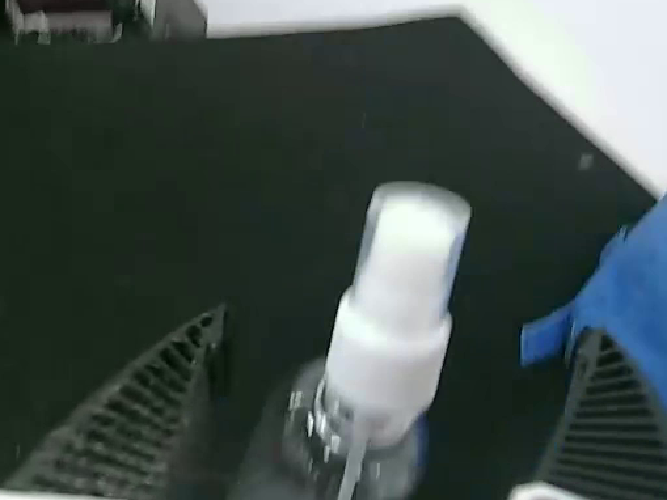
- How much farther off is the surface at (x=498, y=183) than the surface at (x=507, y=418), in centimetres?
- 10.3 centimeters
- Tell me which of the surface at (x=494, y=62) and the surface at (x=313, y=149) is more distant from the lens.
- The surface at (x=494, y=62)
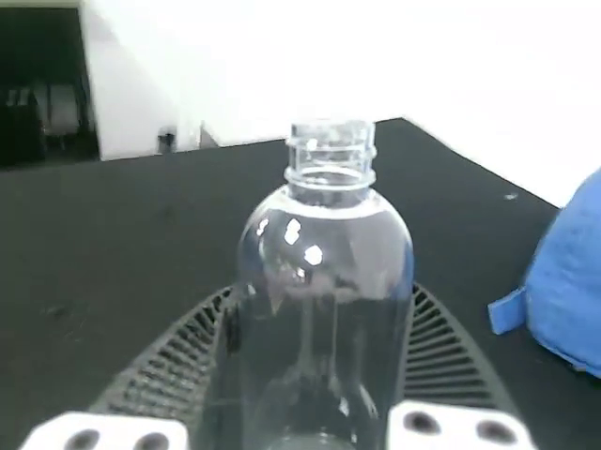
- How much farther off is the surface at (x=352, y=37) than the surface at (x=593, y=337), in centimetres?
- 43.2 centimeters
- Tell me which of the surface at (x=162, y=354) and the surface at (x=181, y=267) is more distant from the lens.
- The surface at (x=181, y=267)
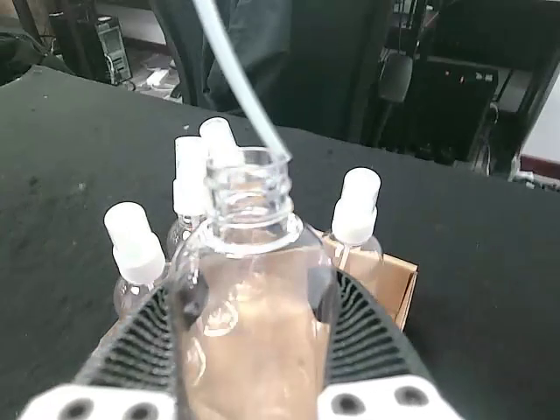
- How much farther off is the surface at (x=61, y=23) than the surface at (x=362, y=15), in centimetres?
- 101.6 centimeters
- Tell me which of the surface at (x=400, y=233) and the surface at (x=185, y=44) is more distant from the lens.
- The surface at (x=185, y=44)
